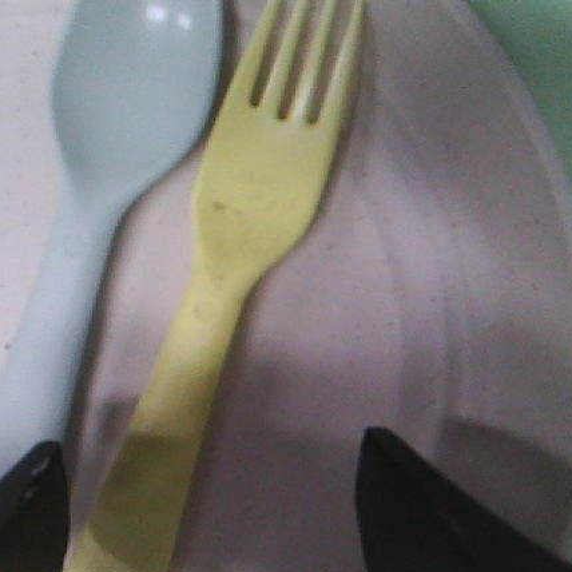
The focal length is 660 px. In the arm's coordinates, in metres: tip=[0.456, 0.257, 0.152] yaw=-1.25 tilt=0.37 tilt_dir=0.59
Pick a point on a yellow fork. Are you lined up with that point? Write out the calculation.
Yellow fork: at (273, 136)
Going straight down, the gripper lands at: (234, 460)
Gap right in the image ≈ 0.009 m
Gap up in the image ≈ 0.063 m
Image right, in the arm's axes = (cos(yaw), sin(yaw)) = (cos(-1.25), sin(-1.25)) = (0.315, -0.949)
Image up, in the arm's axes = (-sin(yaw), cos(yaw)) = (0.949, 0.315)
Move = gap right × image right + gap up × image up = 0.009 × (0.315, -0.949) + 0.063 × (0.949, 0.315) = (0.063, 0.011) m
Target = tip + move = (0.456, 0.257) + (0.063, 0.011) = (0.519, 0.268) m
Distance to move = √(0.063² + 0.011²) = 0.064 m
Lined up (within 0.02 m)? 0.064 ≥ 0.02, so no
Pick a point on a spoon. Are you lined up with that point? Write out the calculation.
Spoon: at (136, 70)
Going straight down, the gripper lands at: (234, 460)
Gap right in the image ≈ -0.017 m
Gap up in the image ≈ 0.077 m
Image right, in the arm's axes = (cos(yaw), sin(yaw)) = (cos(-1.25), sin(-1.25)) = (0.315, -0.949)
Image up, in the arm's axes = (-sin(yaw), cos(yaw)) = (0.949, 0.315)
Move = gap right × image right + gap up × image up = -0.017 × (0.315, -0.949) + 0.077 × (0.949, 0.315) = (0.068, 0.040) m
Target = tip + move = (0.456, 0.257) + (0.068, 0.040) = (0.524, 0.297) m
Distance to move = √(0.068² + 0.040²) = 0.079 m
Lined up (within 0.02 m)? 0.079 ≥ 0.02, so no
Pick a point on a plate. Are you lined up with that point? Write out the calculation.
Plate: at (431, 313)
Going straight down, the gripper lands at: (234, 460)
Gap right in the image ≈ 0.040 m
Gap up in the image ≈ 0.029 m
Image right, in the arm's axes = (cos(yaw), sin(yaw)) = (cos(-1.25), sin(-1.25)) = (0.315, -0.949)
Image up, in the arm's axes = (-sin(yaw), cos(yaw)) = (0.949, 0.315)
Move = gap right × image right + gap up × image up = 0.040 × (0.315, -0.949) + 0.029 × (0.949, 0.315) = (0.040, -0.029) m
Target = tip + move = (0.456, 0.257) + (0.040, -0.029) = (0.496, 0.228) m
Distance to move = √(0.040² + (-0.029)²) = 0.049 m
Lined up (within 0.02 m)? 0.049 ≥ 0.02, so no
